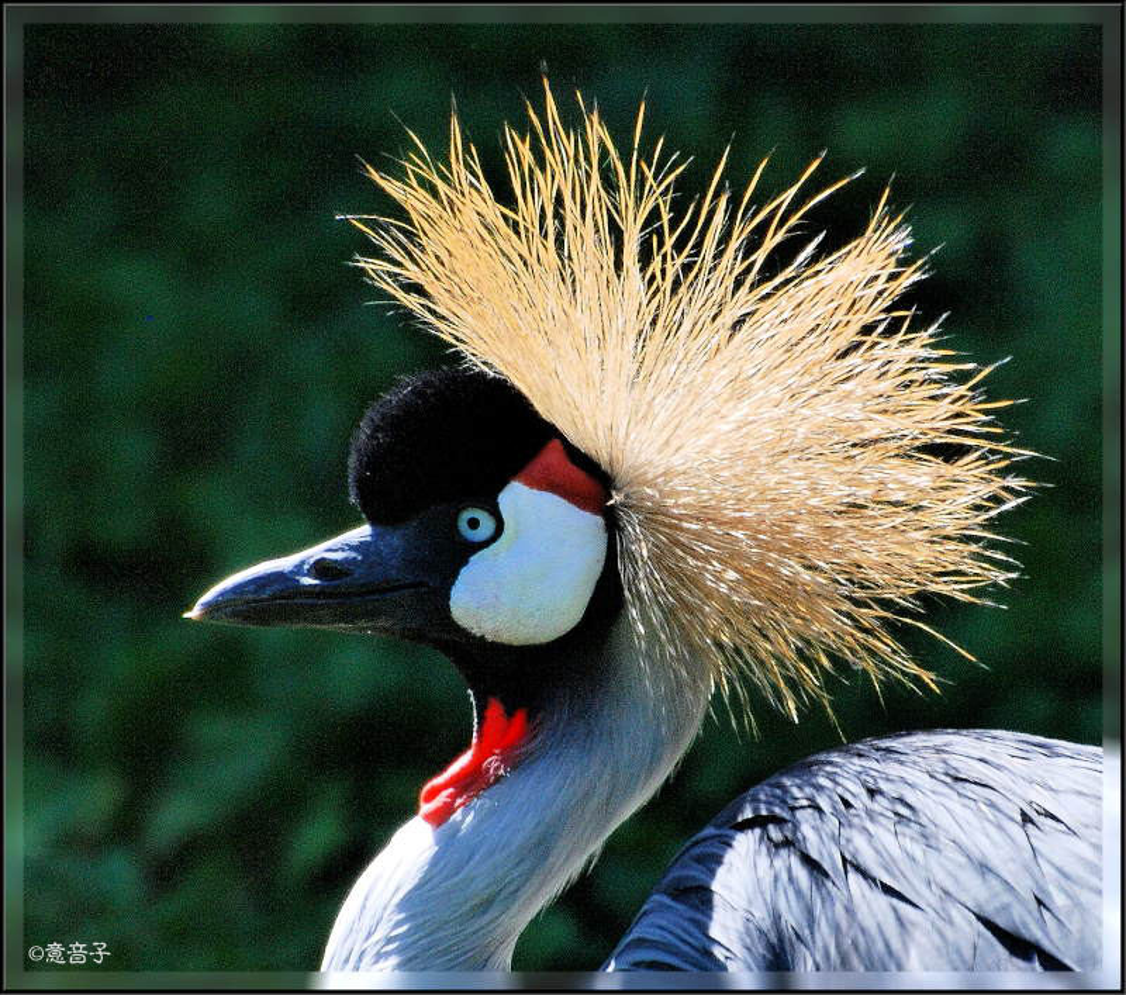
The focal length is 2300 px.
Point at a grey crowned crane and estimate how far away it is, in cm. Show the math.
Location: (681, 577)
Endpoints: (456, 120), (878, 964)
Size in pixels = sqrt((878 - 456)**2 + (964 - 120)**2) = 944 px
Physical size ~ 30.0 cm
Distance from the camera = focal length * physical size / size in pixels = 2300 * 30.0 / 944 = 73.1 cm
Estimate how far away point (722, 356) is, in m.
0.734
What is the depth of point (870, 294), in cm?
74.0
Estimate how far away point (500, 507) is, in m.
0.723
